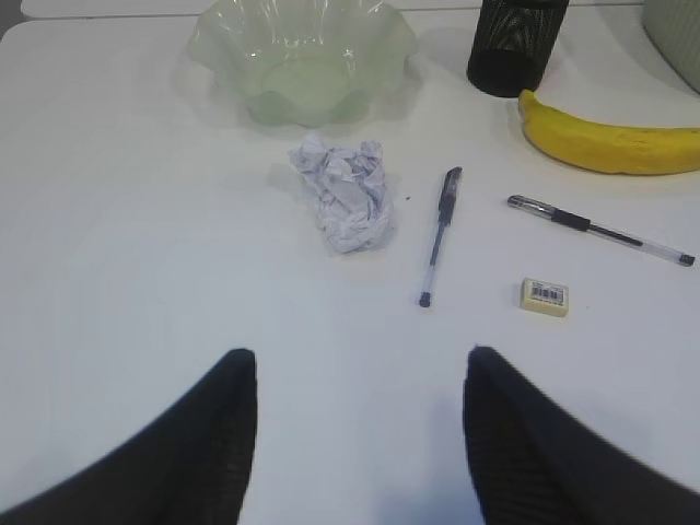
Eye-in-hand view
**In this image, how far are the gripper's fingertips from the waste paper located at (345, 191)?
a) 0.31 m b) 0.90 m c) 0.53 m**
a

**How far from the camera would you say the eraser is?
a) 0.25 m b) 0.64 m c) 0.40 m d) 1.03 m**
c

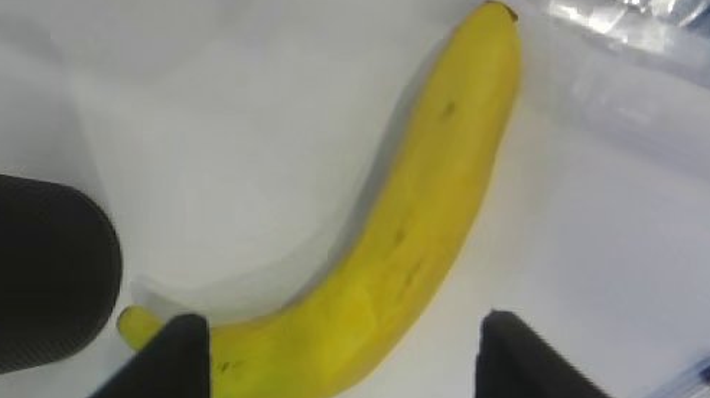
**In this image, how far are the gripper's fingertips from the banana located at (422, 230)?
a) 0.30 m b) 0.46 m c) 0.13 m d) 0.19 m**
c

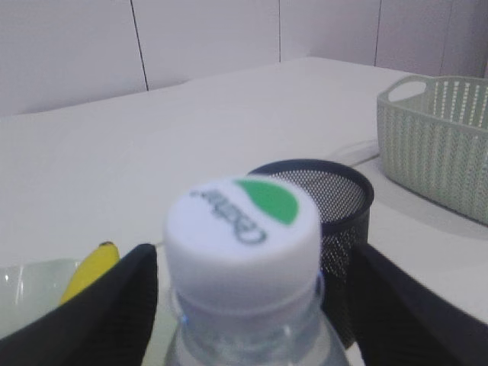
**In this image, how far are the gripper's fingertips from the banana located at (85, 271)?
a) 0.27 m b) 0.04 m c) 0.08 m d) 0.14 m**
d

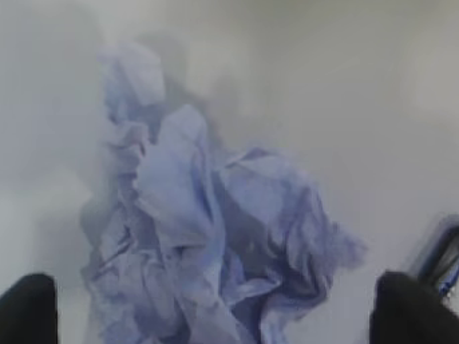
**In this image, how far are the gripper's fingertips from the paper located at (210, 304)?
a) 0.03 m b) 0.05 m c) 0.02 m**
a

